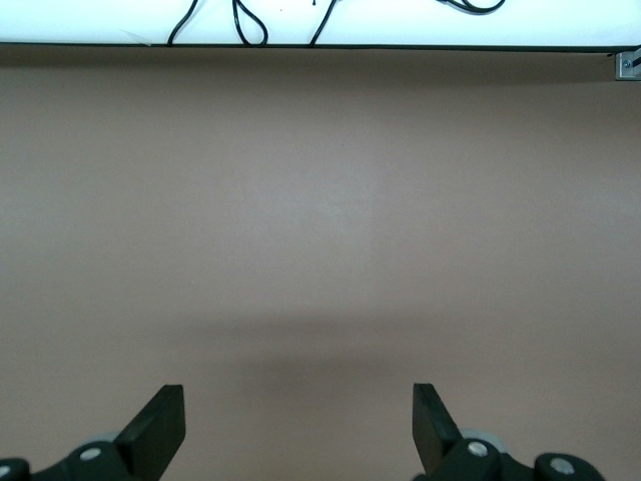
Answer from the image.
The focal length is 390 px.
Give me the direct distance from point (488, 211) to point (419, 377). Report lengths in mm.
I'd say 278 mm.
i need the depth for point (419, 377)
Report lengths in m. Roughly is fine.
I'd say 0.60 m.
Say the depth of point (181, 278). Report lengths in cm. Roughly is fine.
It's roughly 59 cm from the lens.
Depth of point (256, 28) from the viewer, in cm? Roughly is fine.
Close to 60 cm.
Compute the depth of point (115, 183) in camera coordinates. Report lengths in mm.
591 mm.
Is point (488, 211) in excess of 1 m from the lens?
Nope
